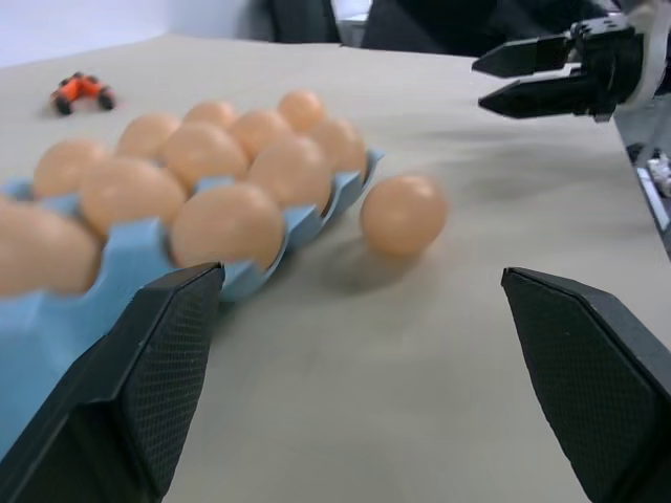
When pixel (x=654, y=237) and the carton seen at (x=137, y=263) are compared by distance to the camera, the closer is the carton seen at (x=137, y=263).
The distance of pixel (x=639, y=191) from the carton seen at (x=137, y=263) is about thirty-four centimetres.
Checking pixel (x=588, y=461) against pixel (x=49, y=119), the one with less depth is pixel (x=588, y=461).
Measured point to point, pixel (x=49, y=119) and pixel (x=588, y=461) are fifty-one centimetres apart.
The camera is separated from pixel (x=570, y=356) by seven centimetres.
